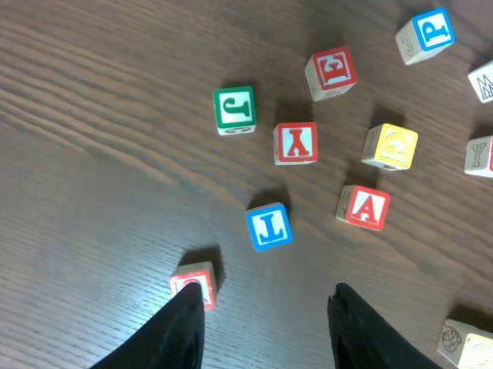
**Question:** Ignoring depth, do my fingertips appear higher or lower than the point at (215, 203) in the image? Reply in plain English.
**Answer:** The fingertips are lower in the image.

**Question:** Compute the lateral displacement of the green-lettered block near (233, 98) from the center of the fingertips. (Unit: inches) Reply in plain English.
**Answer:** The lateral move that lines the hand up with the green-lettered block near (233, 98) is 0.9 inches left.

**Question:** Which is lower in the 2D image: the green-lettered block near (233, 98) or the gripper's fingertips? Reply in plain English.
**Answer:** In the 2D image, the gripper's fingertips appear lower than the green-lettered block near (233, 98).

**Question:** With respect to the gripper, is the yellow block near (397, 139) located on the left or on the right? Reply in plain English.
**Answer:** The side of the gripper that the yellow block near (397, 139) is on is the right.

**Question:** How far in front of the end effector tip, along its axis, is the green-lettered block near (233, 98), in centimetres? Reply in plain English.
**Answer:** Measured along the approach axis, the fingertips are short of the green-lettered block near (233, 98) by 18.3 centimetres.

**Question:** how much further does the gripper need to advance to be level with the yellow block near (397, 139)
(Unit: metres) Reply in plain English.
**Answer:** The approach-axis offset between the TCP and the yellow block near (397, 139) is 0.179 metres.

